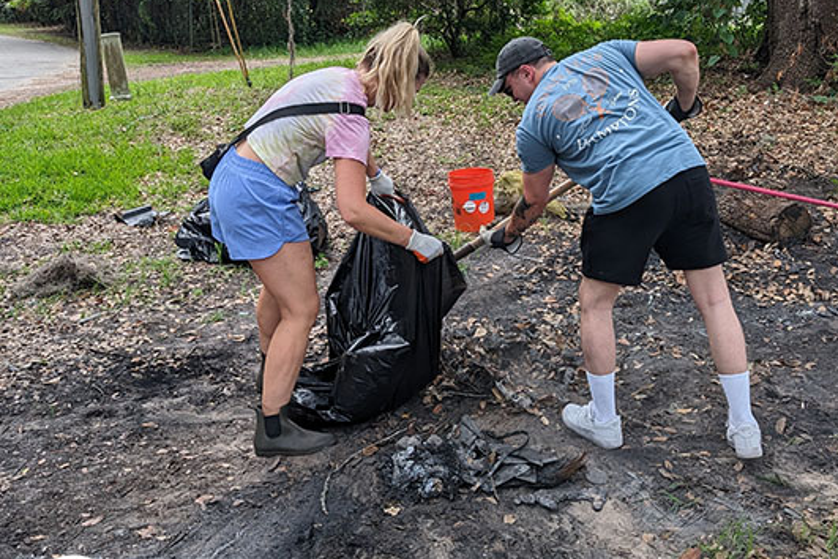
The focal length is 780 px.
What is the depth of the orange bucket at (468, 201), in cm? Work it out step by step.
Edges: (475, 166), (475, 235)
Real span ≈ 40.8 cm
Span in the image = 235 − 166 = 69 px
Depth = focal length × real span ÷ span in the image = 780 × 40.8 ÷ 69 = 461.2 cm
